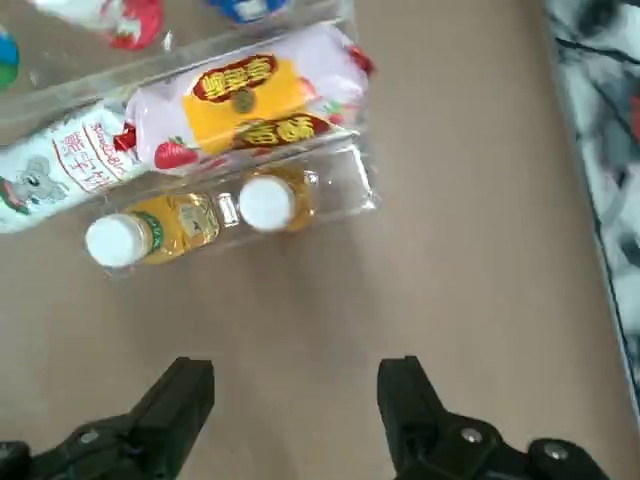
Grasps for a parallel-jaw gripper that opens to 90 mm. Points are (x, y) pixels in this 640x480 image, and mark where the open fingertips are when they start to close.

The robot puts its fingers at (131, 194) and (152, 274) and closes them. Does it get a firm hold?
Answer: Yes

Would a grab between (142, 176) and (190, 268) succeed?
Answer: No

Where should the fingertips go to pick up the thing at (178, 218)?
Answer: [[132, 200], [151, 268]]

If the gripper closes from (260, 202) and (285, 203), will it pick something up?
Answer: No

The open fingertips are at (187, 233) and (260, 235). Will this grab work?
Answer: No

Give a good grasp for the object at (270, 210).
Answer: [[263, 161], [282, 238]]

